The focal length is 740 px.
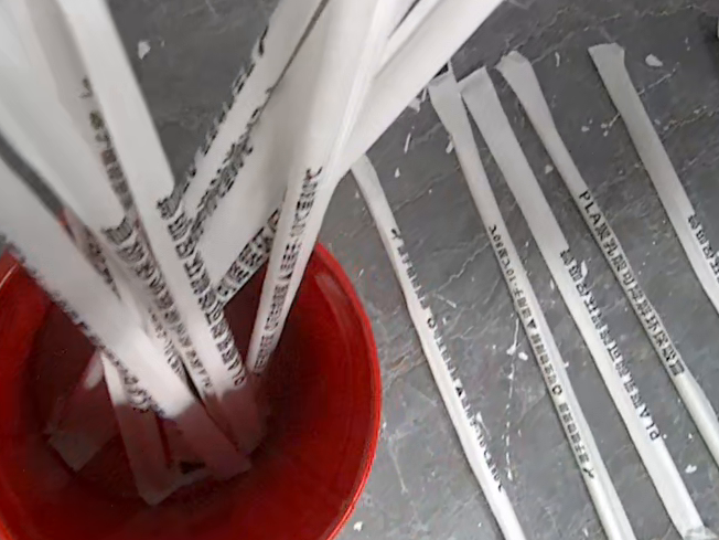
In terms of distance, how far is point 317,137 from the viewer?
137mm

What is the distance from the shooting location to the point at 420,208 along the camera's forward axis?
0.313 meters

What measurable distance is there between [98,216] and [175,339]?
0.055 metres

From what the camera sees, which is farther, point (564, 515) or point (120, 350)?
point (564, 515)

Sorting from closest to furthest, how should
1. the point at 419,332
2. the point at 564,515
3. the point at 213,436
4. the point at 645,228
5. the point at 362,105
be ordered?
the point at 362,105, the point at 213,436, the point at 419,332, the point at 564,515, the point at 645,228

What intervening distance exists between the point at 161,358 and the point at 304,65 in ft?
0.316

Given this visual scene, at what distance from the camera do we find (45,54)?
11.1cm

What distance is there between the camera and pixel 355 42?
121 millimetres

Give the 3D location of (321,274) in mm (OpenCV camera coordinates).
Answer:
(-10, 1, 183)

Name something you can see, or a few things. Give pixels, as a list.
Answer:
- red can (294,467)

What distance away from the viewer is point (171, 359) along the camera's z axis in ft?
0.646

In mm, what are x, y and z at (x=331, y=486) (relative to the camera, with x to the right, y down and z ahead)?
(-7, 50, 185)

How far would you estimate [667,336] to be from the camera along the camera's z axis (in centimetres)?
34.6

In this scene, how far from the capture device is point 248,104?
139 mm

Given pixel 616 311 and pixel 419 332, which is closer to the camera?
pixel 419 332

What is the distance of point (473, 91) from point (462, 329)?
0.096 metres

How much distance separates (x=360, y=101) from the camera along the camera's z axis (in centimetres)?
13.2

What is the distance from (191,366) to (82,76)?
0.100 meters
